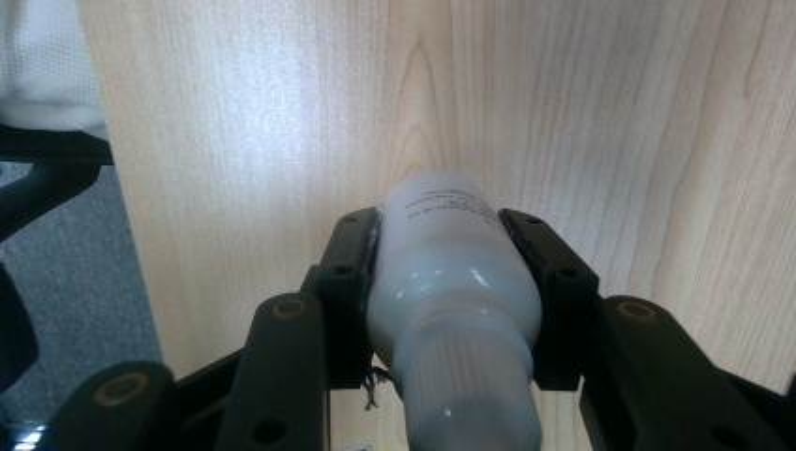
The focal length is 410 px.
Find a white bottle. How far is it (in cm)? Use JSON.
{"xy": [455, 309], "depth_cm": 6.6}
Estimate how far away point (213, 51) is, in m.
0.15
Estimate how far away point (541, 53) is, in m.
0.15
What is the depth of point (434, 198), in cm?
9.2
